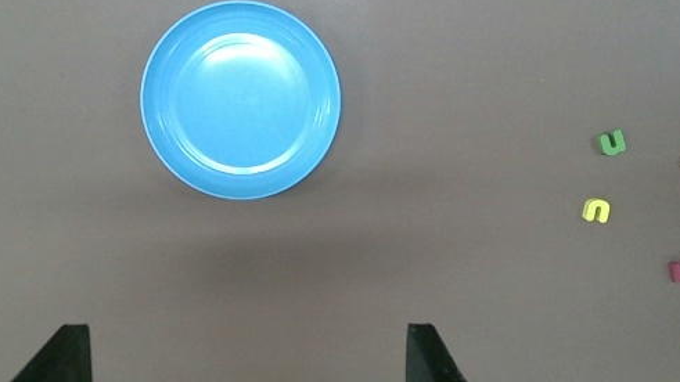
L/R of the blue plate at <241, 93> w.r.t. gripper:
left
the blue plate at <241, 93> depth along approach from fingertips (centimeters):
39.0
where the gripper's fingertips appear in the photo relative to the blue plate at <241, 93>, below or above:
below
